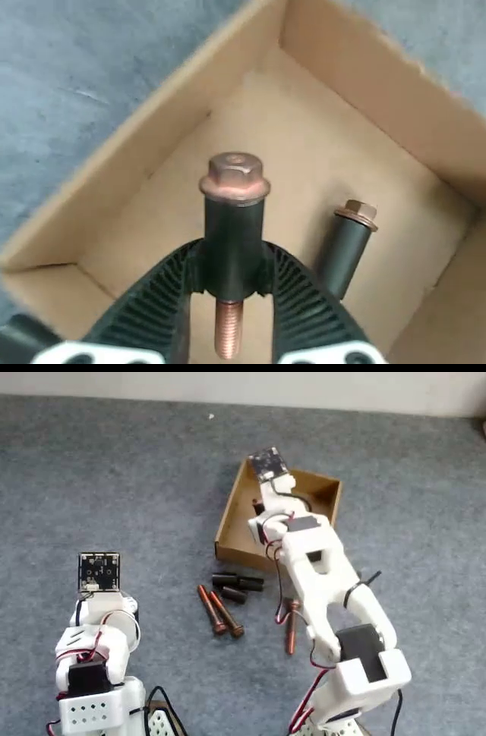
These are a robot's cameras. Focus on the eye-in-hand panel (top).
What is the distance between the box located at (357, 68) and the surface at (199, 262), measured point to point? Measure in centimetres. 11.7 centimetres
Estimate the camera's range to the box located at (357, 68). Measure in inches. 6.4 inches
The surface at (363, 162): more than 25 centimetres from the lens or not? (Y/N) N
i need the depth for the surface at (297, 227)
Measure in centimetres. 17.2 centimetres
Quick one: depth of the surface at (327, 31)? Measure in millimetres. 158 millimetres
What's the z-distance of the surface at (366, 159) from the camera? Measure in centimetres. 18.2 centimetres
